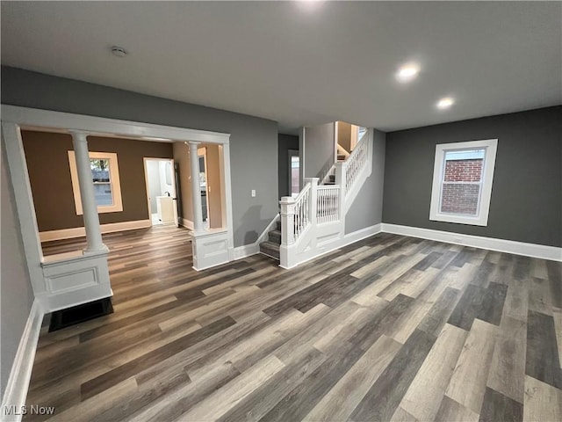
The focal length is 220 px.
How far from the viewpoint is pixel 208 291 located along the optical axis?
9.80ft

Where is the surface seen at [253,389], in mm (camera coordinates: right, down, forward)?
(-200, 1286, 1611)

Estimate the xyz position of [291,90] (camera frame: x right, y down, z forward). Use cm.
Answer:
(14, -155, 286)

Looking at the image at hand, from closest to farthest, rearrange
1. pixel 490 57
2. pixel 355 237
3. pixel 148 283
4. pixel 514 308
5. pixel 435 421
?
pixel 435 421
pixel 490 57
pixel 514 308
pixel 148 283
pixel 355 237

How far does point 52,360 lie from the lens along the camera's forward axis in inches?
73.8

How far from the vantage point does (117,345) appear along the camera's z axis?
204cm

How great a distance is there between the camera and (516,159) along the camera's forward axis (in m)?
4.09

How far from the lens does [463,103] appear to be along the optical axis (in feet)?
11.3

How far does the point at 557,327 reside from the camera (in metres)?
2.22

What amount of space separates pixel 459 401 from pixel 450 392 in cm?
6

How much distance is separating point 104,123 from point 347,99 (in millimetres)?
3177

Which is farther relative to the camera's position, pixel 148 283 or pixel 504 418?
pixel 148 283

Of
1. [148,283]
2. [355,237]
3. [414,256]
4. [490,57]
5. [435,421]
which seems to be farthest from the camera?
[355,237]

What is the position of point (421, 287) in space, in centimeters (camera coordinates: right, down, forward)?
(189, 104, 301)

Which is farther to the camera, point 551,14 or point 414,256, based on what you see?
point 414,256

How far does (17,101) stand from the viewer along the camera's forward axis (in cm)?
221

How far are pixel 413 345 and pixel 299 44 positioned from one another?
282 centimetres

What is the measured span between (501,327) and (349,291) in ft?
4.88

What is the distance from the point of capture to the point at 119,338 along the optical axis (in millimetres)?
2121

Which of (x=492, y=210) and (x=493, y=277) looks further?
(x=492, y=210)

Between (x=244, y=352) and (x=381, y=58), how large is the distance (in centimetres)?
296

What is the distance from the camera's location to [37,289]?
2.48m

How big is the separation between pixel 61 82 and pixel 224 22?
2.12 metres
